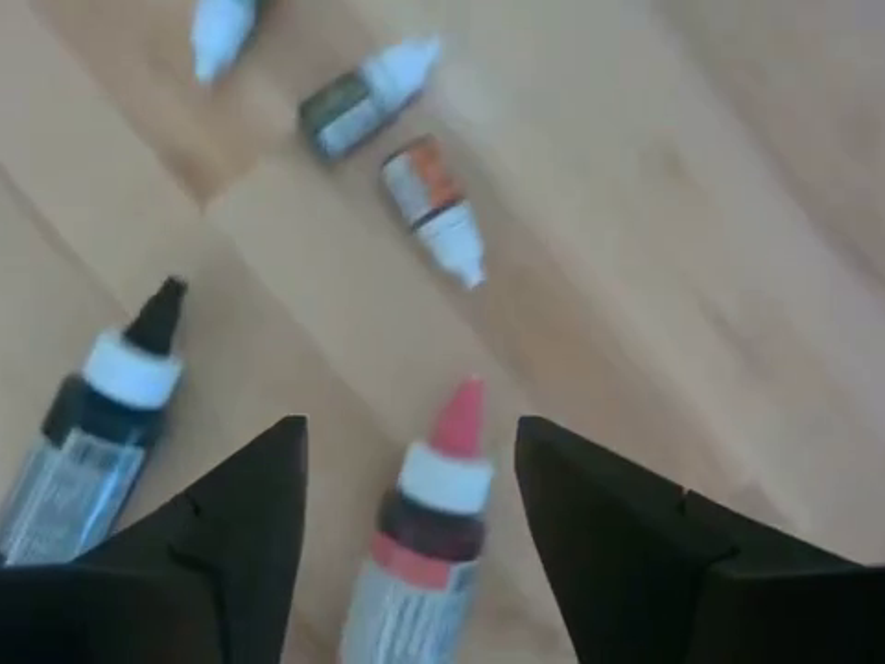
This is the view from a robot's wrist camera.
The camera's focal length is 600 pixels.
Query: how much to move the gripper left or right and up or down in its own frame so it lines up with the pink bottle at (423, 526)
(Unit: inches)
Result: 0.4 inches to the right / 2.4 inches down
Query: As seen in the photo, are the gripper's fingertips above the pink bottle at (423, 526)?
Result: Yes
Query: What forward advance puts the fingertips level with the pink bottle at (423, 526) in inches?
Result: Approx. 2.0 inches
